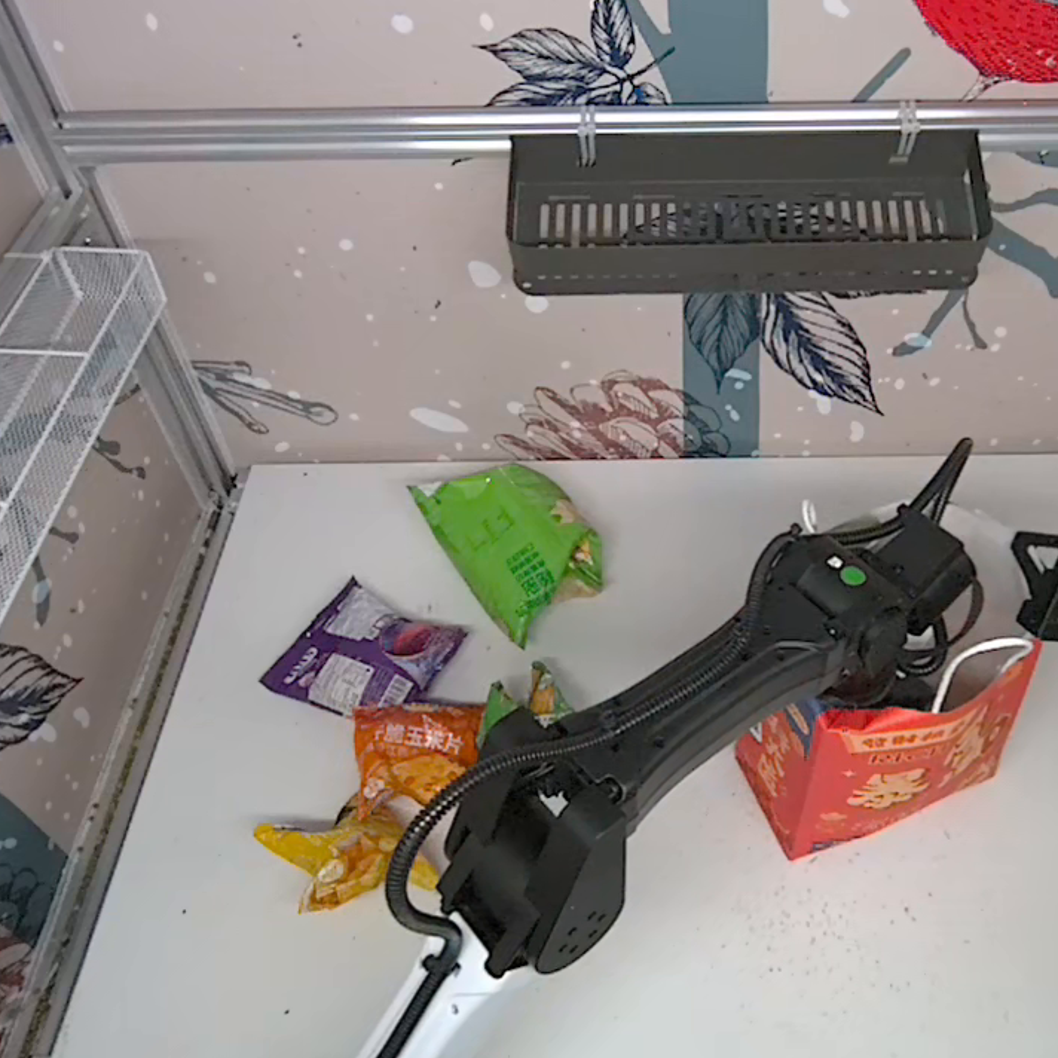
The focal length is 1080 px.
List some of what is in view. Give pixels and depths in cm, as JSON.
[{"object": "bright green chips bag", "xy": [528, 546], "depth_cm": 106.4}, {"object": "purple snack packet", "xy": [355, 656], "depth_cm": 102.0}]
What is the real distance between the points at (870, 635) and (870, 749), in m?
0.128
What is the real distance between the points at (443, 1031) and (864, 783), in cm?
34.9
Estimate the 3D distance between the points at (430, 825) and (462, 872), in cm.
11.9
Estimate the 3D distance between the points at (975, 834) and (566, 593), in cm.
45.1
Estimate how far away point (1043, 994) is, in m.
0.860
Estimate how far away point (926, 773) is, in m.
0.799
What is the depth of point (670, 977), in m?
0.867
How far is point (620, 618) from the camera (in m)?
1.093
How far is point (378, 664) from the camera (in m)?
1.009
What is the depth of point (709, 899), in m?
0.903
